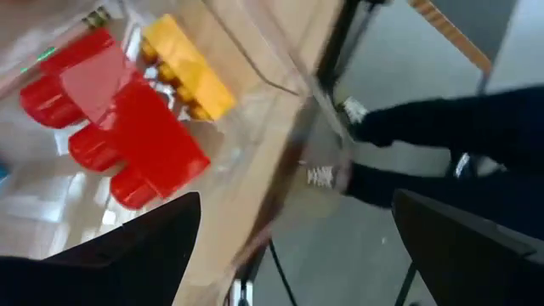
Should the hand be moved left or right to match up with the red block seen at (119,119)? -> Left.
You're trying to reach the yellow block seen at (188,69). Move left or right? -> Left.
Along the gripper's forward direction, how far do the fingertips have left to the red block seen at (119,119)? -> Approx. 5.6 centimeters.
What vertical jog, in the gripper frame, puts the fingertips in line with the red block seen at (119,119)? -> Up 2.2 centimeters.
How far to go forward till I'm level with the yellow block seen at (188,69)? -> Approx. 8.3 centimeters.
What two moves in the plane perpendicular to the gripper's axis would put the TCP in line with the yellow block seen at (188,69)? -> Left 6.4 centimeters; up 4.8 centimeters.
